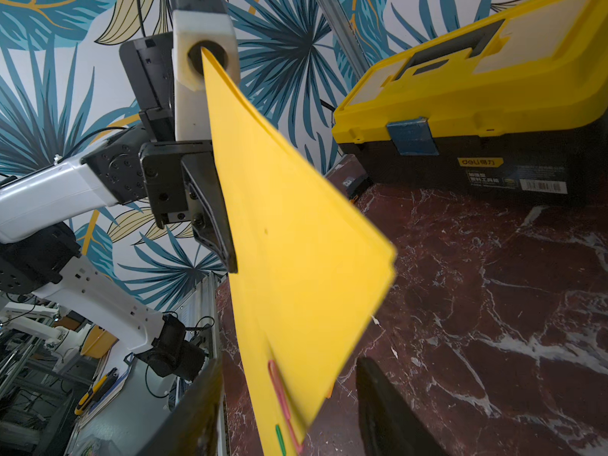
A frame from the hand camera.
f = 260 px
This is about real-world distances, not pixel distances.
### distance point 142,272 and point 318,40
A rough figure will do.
803 millimeters

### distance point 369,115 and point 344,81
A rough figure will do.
403 millimeters

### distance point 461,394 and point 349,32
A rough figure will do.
756 millimeters

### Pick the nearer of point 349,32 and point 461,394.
point 461,394

